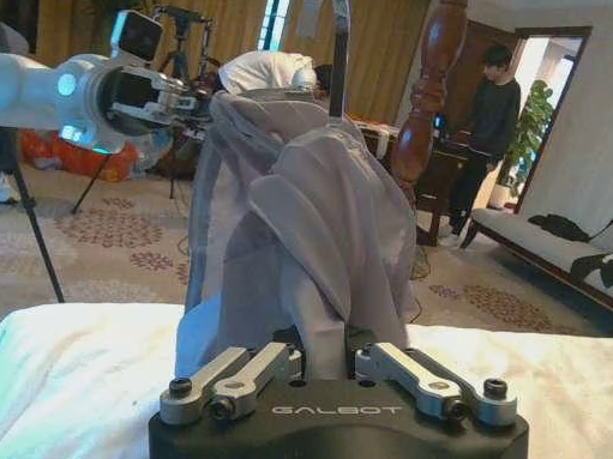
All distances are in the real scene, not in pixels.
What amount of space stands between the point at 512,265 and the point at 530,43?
2.480m

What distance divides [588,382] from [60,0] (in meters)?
4.794

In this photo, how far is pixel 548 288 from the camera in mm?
3710

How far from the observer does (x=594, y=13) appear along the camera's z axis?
4.106 m

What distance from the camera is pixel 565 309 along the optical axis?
3.310 metres

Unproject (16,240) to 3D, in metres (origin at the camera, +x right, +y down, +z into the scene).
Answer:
(-1.374, 0.051, 2.176)

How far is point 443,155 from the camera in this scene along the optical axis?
12.014 ft

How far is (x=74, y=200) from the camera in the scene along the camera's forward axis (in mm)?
2867

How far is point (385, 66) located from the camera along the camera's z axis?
210.93 inches

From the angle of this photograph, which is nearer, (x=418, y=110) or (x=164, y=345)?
(x=164, y=345)

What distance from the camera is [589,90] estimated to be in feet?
13.303

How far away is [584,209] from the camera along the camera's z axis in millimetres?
3951

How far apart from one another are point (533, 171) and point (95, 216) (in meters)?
3.860

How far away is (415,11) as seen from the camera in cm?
524.3

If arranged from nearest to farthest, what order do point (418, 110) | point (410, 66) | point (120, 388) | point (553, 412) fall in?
point (120, 388)
point (553, 412)
point (418, 110)
point (410, 66)

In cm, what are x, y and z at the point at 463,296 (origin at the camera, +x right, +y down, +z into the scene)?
(101.3, 43.4, 303.8)

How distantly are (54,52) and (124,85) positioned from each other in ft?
15.129

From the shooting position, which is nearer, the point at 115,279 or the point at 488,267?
the point at 115,279

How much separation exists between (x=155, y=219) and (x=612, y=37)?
12.967ft

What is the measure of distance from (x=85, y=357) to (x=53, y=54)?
4451 millimetres

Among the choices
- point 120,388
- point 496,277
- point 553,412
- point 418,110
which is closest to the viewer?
point 120,388

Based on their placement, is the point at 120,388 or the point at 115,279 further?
the point at 115,279

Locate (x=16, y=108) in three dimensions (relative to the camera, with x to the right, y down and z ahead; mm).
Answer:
(-317, -132, 502)
